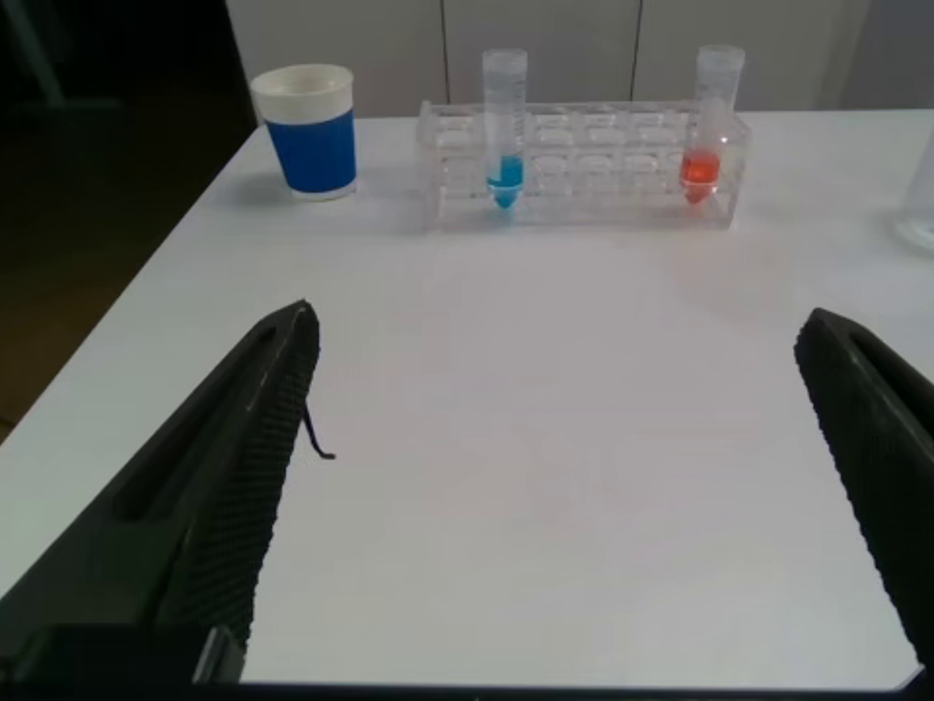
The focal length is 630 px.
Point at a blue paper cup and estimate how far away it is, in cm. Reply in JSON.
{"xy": [312, 152], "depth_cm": 49.5}
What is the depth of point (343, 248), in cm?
46.7
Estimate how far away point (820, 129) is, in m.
0.616
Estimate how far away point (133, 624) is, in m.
0.061
